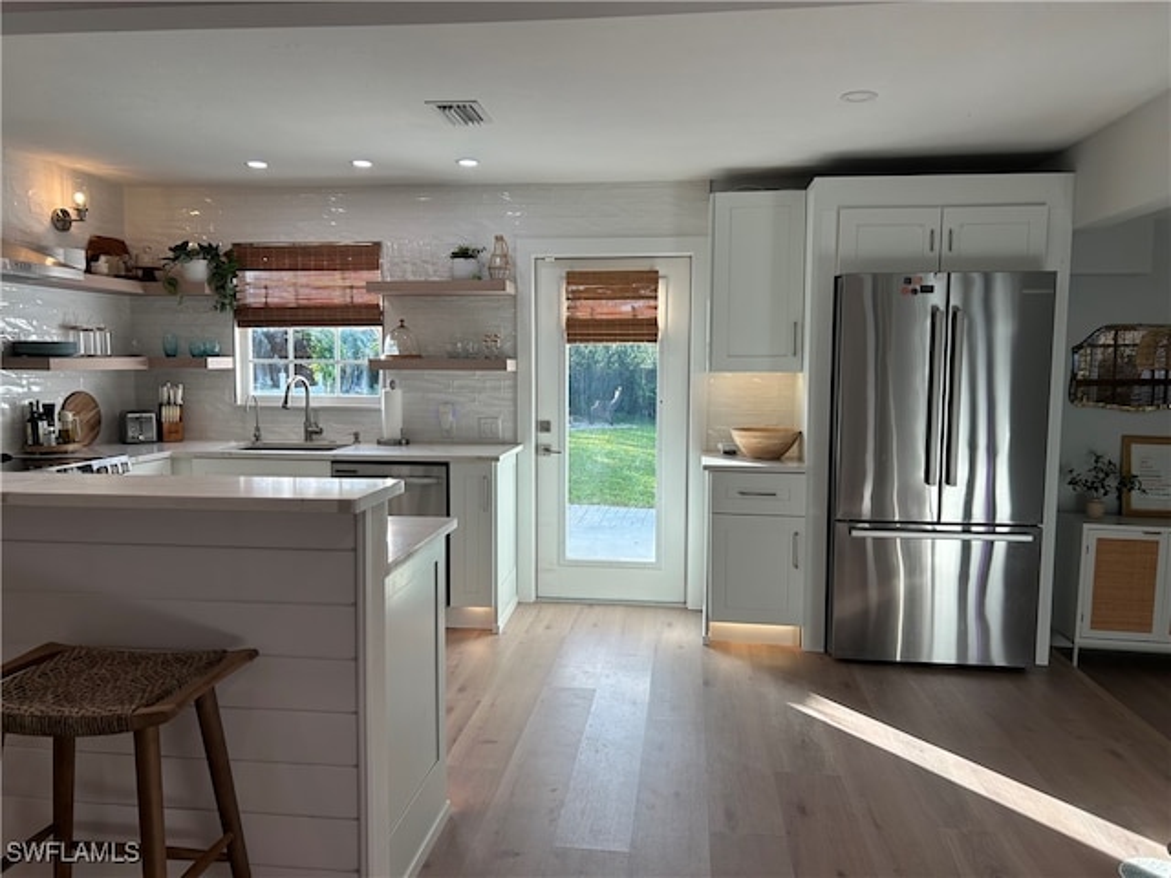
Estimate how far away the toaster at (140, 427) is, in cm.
474.6
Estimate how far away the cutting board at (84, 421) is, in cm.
455.9
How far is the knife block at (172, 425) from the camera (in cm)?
491.4
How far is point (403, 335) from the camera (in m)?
4.750
